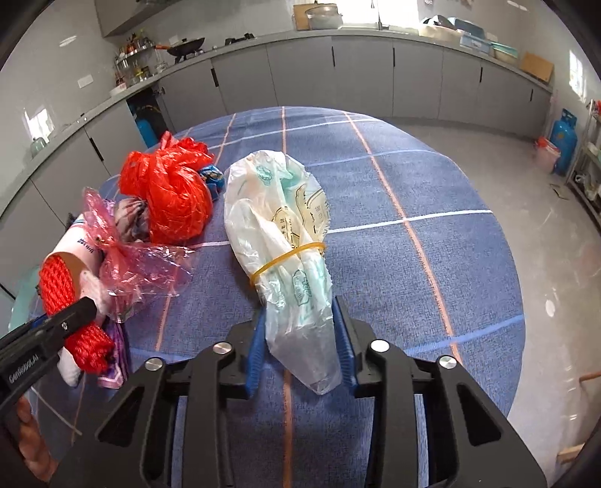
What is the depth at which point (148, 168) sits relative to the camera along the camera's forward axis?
5.51 inches

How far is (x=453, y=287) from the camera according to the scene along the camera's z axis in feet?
0.381

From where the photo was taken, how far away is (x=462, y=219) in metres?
0.146

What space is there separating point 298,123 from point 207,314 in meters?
0.267

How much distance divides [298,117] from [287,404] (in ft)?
1.104

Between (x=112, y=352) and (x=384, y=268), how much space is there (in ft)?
0.640

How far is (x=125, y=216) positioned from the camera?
0.160 meters

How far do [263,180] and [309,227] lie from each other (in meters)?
0.044

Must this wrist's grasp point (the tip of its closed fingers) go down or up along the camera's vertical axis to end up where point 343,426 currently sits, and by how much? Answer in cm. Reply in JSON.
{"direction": "down", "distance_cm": 4.8}

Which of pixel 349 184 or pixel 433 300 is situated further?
pixel 349 184

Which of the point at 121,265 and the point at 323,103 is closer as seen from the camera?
the point at 121,265

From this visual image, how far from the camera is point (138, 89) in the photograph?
953 mm

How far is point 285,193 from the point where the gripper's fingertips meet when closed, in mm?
70

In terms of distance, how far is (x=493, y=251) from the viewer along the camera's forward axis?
4.82 inches

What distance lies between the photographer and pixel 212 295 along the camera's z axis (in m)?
0.145

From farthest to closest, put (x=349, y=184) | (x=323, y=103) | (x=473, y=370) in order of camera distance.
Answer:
(x=323, y=103) > (x=349, y=184) > (x=473, y=370)

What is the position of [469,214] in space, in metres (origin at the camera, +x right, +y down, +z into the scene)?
(0.138, -0.026, 0.147)

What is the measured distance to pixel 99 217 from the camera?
0.136 meters

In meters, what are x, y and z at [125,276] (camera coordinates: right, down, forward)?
(-0.108, 0.019, 0.116)

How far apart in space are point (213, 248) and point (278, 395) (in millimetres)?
117

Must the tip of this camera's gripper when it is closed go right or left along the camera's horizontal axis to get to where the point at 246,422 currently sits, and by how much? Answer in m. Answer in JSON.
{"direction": "left", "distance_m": 0.026}

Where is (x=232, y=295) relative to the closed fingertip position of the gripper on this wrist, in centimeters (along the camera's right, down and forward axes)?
(-4.2, -0.5, 1.3)

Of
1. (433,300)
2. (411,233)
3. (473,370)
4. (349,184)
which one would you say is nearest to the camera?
(473,370)

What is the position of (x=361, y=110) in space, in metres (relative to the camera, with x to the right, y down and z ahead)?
(0.471, -0.997, 1.446)

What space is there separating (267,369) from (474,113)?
2290 millimetres

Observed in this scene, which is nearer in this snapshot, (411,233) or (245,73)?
(411,233)

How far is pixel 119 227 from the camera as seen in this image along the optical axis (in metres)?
0.159
